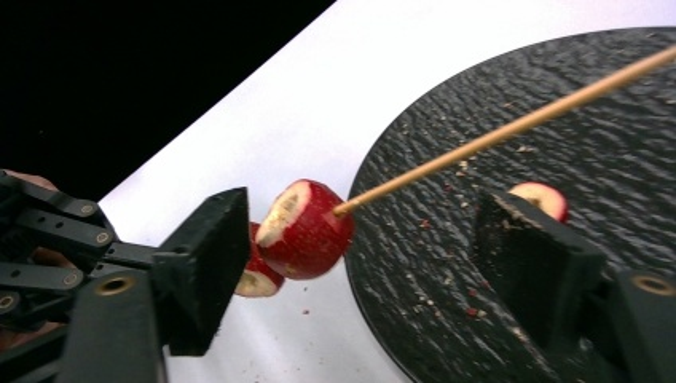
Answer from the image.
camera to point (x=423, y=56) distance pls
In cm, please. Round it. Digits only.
30
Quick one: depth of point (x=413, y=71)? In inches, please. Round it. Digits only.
12
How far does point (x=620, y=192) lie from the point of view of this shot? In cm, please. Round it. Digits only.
15
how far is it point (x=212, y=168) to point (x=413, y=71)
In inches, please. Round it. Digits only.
9
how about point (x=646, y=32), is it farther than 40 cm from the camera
Nope.
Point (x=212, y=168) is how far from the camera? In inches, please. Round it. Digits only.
14
